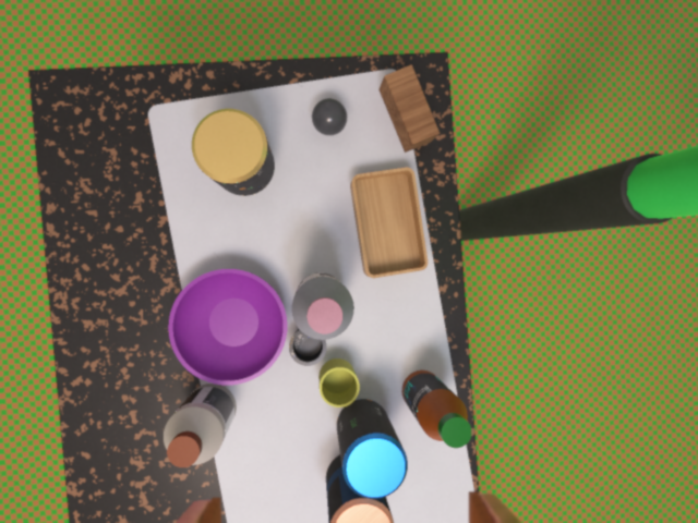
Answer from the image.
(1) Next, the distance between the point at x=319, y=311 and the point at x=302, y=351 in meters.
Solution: 0.194
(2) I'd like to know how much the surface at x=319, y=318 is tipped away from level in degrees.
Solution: 0
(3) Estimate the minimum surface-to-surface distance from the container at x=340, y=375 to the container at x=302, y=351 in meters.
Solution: 0.011
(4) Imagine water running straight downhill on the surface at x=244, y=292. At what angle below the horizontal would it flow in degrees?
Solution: 32
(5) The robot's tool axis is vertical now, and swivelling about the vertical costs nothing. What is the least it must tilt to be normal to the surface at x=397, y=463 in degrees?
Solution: 0
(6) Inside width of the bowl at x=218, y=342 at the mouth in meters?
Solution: 0.123
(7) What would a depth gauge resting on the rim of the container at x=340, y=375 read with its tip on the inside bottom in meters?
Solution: 0.046
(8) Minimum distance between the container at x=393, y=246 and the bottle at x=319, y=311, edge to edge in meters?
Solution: 0.031
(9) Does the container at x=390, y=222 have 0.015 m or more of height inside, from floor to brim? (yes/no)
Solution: yes
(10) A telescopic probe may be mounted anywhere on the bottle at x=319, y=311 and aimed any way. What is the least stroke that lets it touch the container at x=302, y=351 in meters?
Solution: 0.006
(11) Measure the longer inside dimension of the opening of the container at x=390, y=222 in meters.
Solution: 0.117
